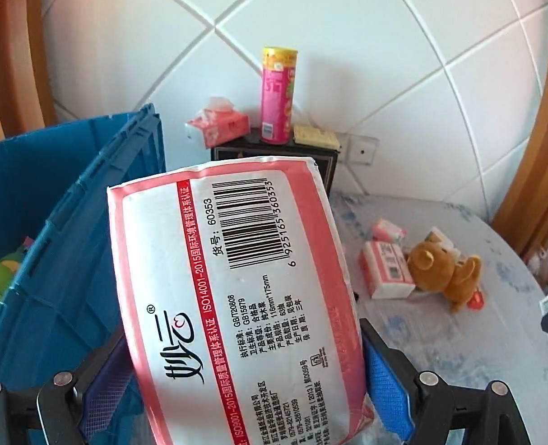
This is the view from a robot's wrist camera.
Measured from the camera, the farther of the point at (248, 262) and the blue plastic crate seen at (72, 260) is the blue plastic crate seen at (72, 260).
Of the point at (351, 57) and the point at (104, 288), the camera is closer to the point at (104, 288).
The distance between the lens and the point at (324, 150) is 60 centimetres.
The estimated depth of the point at (330, 244) from the camera is 10 centimetres.
The camera is separated from the point at (377, 132) by 70 centimetres.
